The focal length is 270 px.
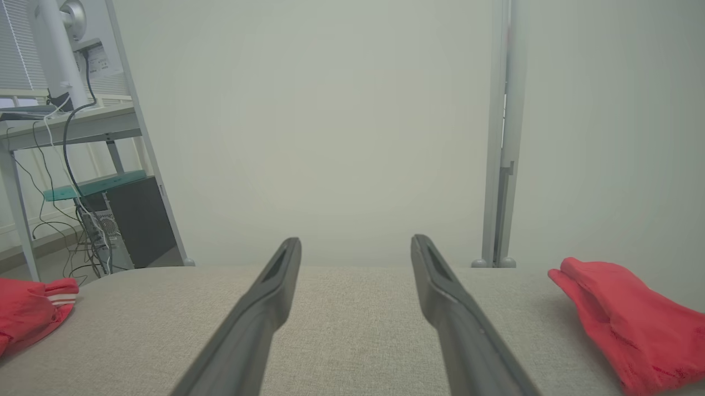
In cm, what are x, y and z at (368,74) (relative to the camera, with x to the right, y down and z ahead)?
(3.7, -28.7, 66.4)

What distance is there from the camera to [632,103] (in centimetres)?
57.2

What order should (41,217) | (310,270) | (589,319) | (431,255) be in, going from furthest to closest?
1. (41,217)
2. (310,270)
3. (589,319)
4. (431,255)

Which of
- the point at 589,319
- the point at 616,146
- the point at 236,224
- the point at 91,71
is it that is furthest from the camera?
the point at 91,71

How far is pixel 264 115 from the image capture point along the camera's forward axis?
737 mm

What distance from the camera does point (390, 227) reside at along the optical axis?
749 mm

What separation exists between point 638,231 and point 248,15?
3.483 feet

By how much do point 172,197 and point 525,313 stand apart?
3.162 feet

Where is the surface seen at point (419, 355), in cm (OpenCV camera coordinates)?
(7.0, 16.3, 27.2)

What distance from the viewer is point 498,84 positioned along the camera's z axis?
619 mm

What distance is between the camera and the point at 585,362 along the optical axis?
246mm

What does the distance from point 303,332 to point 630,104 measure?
781mm

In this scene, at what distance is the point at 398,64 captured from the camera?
64.6cm

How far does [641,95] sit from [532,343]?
62.5 centimetres

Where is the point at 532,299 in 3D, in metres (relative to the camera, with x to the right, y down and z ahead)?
(0.241, 0.135, 0.355)

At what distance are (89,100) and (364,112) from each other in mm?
1020

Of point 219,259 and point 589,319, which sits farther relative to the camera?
point 219,259

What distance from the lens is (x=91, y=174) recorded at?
238.9 centimetres

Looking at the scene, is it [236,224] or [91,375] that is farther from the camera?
[236,224]

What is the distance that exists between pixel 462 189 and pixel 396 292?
39.3cm

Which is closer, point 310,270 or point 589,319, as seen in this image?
point 589,319

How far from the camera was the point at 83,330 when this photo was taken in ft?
1.198

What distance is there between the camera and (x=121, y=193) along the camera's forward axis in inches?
55.14
